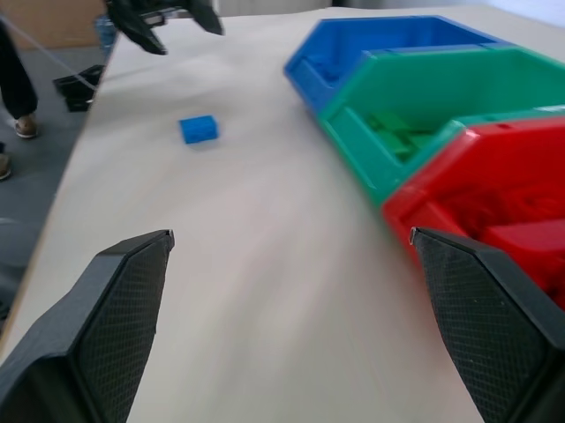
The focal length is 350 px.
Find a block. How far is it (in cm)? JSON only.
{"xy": [199, 129], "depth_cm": 30.4}
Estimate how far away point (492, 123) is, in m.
0.165
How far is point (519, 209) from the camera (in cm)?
18.6
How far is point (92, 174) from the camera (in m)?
0.288
